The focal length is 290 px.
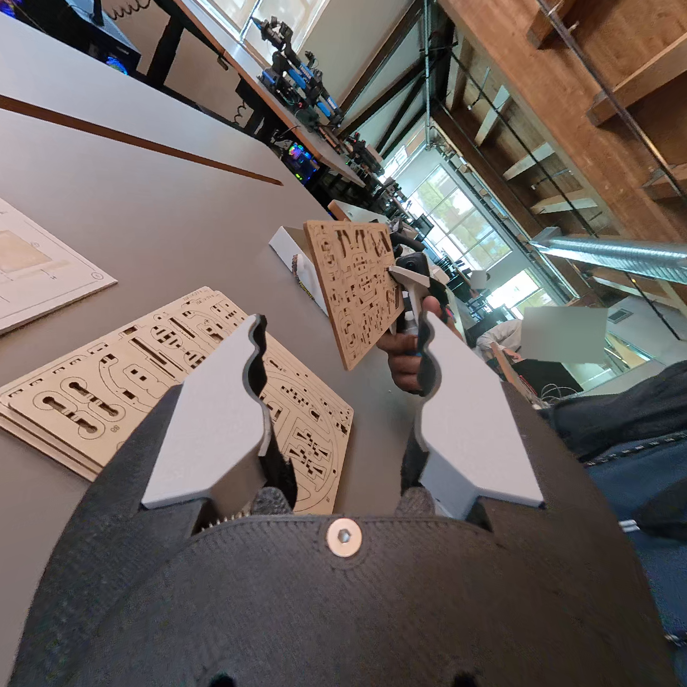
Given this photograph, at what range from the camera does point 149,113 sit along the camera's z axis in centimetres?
41.0

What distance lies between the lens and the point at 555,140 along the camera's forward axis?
386.5cm

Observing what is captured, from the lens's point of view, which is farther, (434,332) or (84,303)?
(84,303)

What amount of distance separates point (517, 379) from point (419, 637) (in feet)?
6.410

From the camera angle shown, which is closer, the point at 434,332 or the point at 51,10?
the point at 434,332

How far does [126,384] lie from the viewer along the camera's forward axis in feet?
0.534

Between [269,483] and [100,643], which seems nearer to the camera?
[100,643]

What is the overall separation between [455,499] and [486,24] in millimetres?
5710

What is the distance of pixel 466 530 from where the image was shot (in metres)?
0.051

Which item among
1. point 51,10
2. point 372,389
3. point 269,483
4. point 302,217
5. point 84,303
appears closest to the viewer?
point 269,483

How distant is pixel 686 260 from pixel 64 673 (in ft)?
14.519

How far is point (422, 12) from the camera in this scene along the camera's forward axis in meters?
4.272

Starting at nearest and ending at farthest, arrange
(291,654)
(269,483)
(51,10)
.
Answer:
1. (291,654)
2. (269,483)
3. (51,10)

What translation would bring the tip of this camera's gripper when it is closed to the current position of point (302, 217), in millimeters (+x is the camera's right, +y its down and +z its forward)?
(-90, -260, 476)

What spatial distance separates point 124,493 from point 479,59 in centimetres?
720.3

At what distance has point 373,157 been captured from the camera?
3816mm

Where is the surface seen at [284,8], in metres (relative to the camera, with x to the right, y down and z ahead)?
(-0.602, -3.411, 2.931)

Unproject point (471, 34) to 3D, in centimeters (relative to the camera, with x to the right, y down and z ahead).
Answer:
(167.1, -403.6, 376.5)

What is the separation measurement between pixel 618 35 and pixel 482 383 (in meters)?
5.150

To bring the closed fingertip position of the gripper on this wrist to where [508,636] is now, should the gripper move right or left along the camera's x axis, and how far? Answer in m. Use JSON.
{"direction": "right", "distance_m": 0.023}

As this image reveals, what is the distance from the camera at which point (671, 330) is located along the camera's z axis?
4872 millimetres

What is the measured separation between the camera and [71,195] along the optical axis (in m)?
0.227

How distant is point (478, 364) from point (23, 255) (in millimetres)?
256

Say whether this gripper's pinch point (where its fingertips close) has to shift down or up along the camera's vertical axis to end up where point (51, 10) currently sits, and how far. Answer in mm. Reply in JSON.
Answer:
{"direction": "up", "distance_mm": 1277}

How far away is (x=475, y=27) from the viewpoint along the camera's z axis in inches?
145.21

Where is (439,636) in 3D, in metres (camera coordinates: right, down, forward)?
(0.013, 0.041, 0.040)

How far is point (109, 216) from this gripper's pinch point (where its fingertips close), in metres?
0.234
